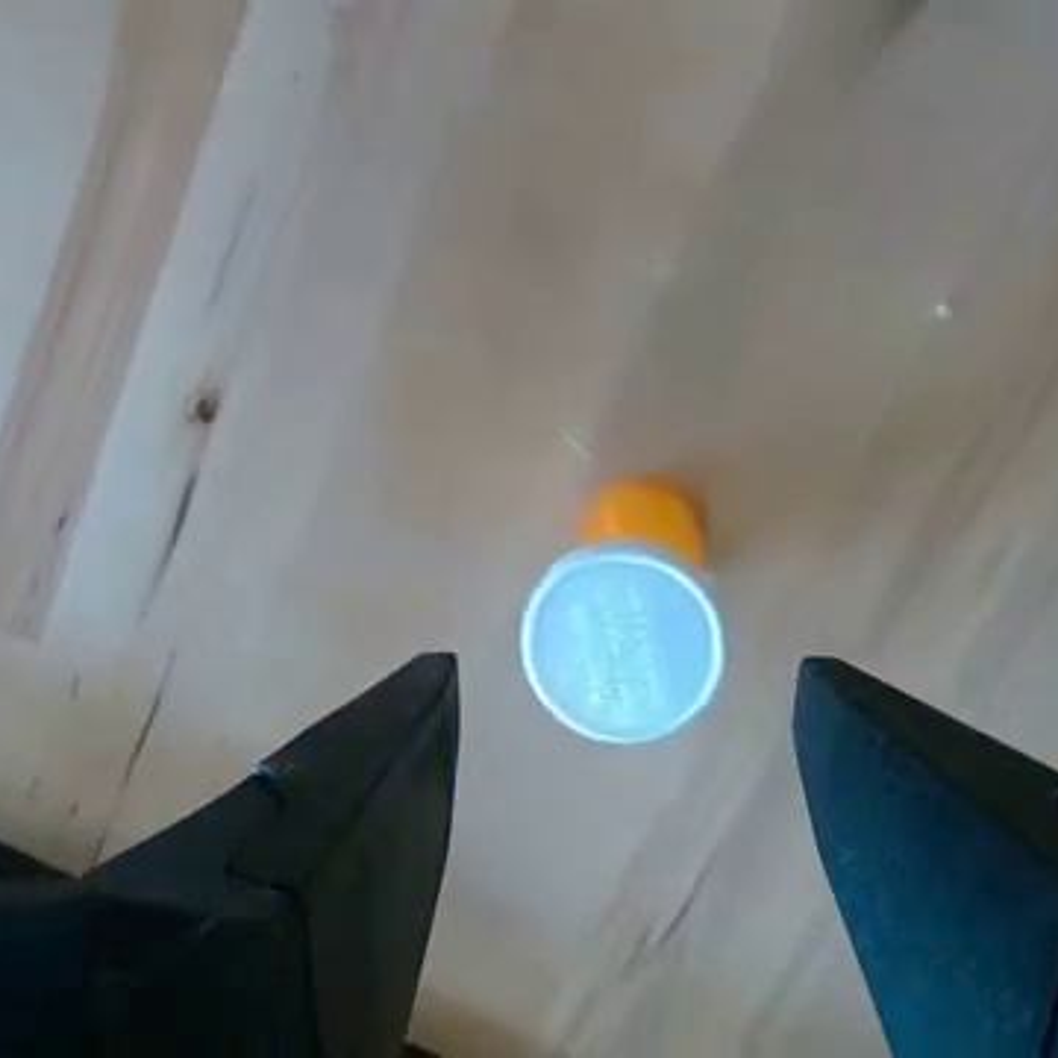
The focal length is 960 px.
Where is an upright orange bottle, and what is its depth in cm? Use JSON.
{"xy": [624, 624], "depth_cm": 12.4}
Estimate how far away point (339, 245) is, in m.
0.18
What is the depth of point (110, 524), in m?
0.20
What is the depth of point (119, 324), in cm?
18.6
